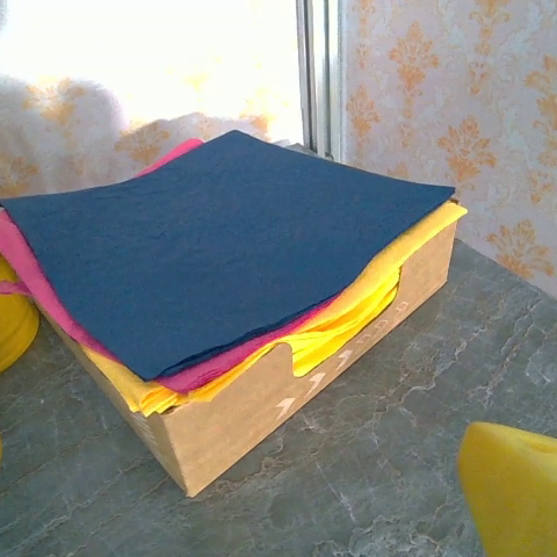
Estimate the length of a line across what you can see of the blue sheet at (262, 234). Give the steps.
True size ~ 20.9 cm
Opposite edges: (58, 295), (428, 185)
Size in pixels = sqrt((428 - 58)**2 + (295 - 185)**2) = 386 px
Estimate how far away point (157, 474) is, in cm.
20.8
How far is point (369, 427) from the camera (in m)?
0.21
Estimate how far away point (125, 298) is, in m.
0.20
